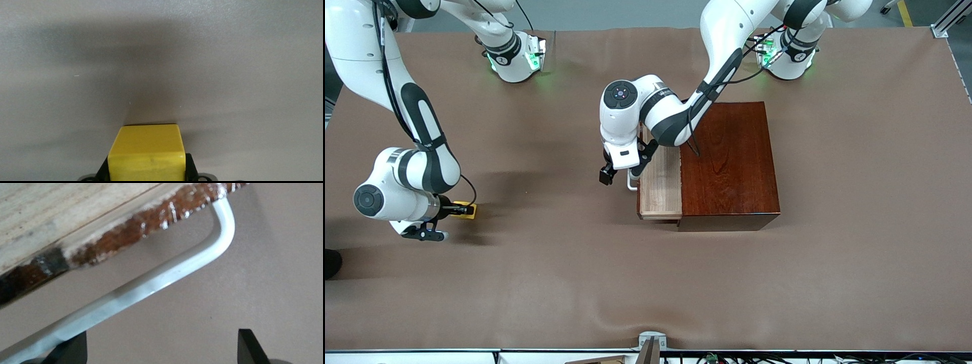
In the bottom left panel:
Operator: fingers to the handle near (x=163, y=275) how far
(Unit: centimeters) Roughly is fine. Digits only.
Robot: 6
